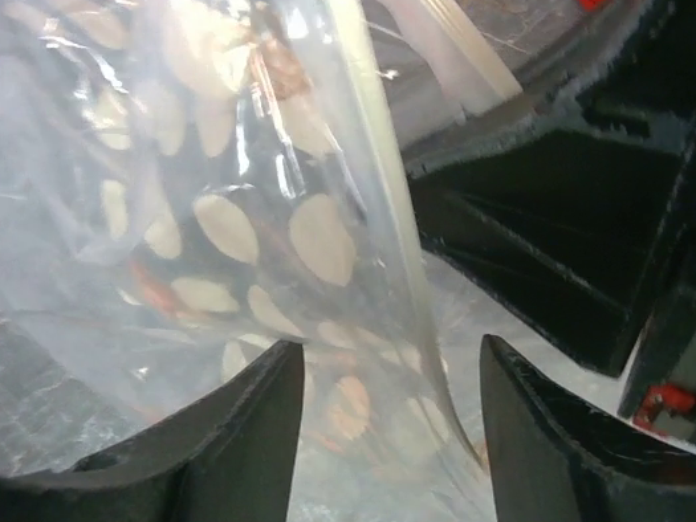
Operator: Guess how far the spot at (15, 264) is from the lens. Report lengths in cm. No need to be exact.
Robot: approximately 35 centimeters
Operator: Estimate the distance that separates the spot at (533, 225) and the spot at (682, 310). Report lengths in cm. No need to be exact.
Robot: approximately 3 centimeters
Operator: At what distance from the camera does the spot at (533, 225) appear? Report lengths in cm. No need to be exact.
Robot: approximately 11 centimeters
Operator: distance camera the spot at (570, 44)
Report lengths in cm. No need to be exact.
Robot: approximately 10 centimeters
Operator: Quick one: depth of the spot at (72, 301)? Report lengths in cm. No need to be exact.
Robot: approximately 35 centimeters
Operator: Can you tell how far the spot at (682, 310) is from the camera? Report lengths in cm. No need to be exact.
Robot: approximately 9 centimeters
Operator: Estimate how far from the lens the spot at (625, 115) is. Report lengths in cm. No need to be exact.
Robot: approximately 8 centimeters
